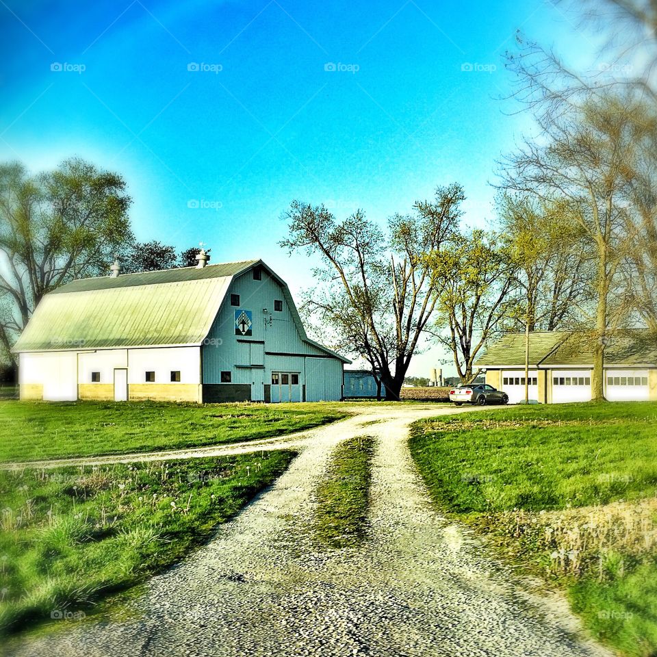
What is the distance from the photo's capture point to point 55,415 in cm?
2161

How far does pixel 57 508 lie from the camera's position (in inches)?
331

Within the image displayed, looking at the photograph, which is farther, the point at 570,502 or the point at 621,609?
the point at 570,502

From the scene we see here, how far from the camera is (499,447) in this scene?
14492 millimetres

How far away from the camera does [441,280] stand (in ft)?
132

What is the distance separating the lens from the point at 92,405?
30.6 meters

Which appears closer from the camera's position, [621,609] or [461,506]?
[621,609]

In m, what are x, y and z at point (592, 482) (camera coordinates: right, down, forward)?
(4.02, 2.34, 9.73)

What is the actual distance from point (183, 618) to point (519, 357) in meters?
41.2

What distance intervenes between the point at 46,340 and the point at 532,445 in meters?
11.4

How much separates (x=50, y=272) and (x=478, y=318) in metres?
36.6

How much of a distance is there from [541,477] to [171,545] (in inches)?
244

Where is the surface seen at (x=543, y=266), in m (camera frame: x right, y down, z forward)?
(4.34, -1.25, 12.88)

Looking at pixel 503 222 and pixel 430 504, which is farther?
pixel 503 222

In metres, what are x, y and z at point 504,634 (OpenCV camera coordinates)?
(1.30, 2.27, 4.73)

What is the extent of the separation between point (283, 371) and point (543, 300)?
23354 millimetres

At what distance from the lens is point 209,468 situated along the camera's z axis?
39.0 ft

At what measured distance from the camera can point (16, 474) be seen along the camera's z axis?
1071cm

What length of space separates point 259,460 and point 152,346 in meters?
23.9

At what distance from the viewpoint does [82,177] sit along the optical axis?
5344mm

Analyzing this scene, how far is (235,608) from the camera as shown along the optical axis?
17.5 ft

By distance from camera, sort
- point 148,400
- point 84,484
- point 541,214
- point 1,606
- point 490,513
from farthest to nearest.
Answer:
point 148,400
point 541,214
point 84,484
point 490,513
point 1,606

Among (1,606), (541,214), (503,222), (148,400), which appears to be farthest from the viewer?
(148,400)
